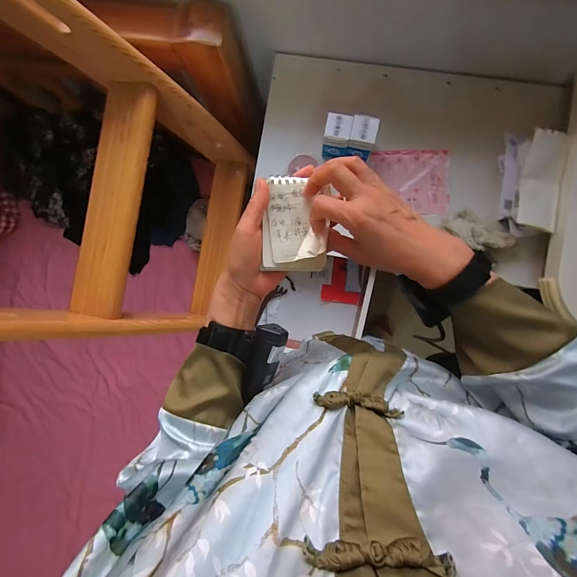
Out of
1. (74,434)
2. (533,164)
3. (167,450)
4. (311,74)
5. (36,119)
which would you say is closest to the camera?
(167,450)

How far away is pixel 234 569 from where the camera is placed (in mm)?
182

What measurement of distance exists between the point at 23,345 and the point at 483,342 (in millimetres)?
1156

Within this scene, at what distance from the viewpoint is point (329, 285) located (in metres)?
0.728

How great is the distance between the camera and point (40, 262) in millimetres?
962

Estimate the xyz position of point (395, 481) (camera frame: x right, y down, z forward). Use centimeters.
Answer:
(8.0, 14.5, 23.5)

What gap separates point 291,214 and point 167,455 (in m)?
0.284

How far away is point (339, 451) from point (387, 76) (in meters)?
0.697

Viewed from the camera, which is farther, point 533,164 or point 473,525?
point 533,164

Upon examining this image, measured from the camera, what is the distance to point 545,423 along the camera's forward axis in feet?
0.916

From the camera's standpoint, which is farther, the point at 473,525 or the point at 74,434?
the point at 74,434

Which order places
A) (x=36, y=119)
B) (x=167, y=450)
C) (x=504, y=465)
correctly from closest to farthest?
(x=504, y=465)
(x=167, y=450)
(x=36, y=119)

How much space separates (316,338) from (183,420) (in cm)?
25.8

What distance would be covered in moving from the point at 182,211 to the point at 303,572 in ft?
2.869

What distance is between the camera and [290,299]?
74.7 centimetres

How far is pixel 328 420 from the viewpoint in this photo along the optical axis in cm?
27.9

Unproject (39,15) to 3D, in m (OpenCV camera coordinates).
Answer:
(-0.294, -0.323, 0.372)

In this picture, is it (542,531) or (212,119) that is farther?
(212,119)

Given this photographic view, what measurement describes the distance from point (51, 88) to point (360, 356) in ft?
3.111

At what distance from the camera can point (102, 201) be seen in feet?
1.535

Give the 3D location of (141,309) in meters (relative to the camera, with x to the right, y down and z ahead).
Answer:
(-0.442, 0.065, 0.948)

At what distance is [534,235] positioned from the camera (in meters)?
0.585

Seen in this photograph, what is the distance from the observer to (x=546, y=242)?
0.570 m
